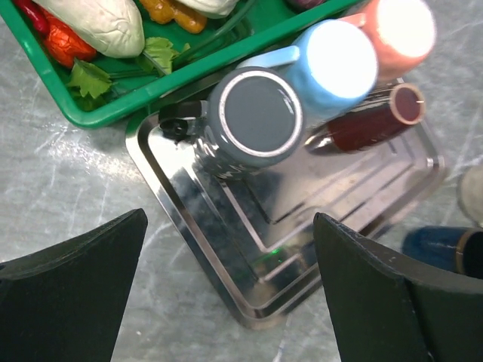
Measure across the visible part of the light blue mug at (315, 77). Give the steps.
Physical span: about 7.9 cm
Endpoints: (296, 40), (336, 116)
Span in the image = sqrt((336 - 296)^2 + (116 - 40)^2) = 86 px
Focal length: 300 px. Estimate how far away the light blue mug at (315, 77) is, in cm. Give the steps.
Depth = focal length * physical span / span in the image = 300 * 7.9 / 86 = 27.6 cm
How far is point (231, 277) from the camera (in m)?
0.306
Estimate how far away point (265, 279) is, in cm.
31.7
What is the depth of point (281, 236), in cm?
32.6
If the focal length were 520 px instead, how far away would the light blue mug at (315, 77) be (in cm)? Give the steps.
Depth = focal length * physical span / span in the image = 520 * 7.9 / 86 = 47.8 cm
